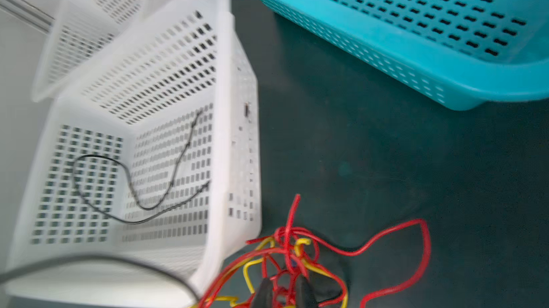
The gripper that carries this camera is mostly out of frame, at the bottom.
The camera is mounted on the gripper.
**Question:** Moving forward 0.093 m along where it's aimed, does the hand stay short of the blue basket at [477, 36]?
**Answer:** Yes

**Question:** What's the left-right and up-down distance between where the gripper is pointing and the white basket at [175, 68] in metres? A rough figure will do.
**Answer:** 0.14 m left, then 0.06 m up

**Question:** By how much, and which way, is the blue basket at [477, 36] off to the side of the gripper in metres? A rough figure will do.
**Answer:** 0.17 m right

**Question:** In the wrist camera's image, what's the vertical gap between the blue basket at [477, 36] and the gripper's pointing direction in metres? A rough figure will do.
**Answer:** 0.09 m up

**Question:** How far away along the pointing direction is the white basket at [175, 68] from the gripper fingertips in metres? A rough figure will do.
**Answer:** 0.26 m

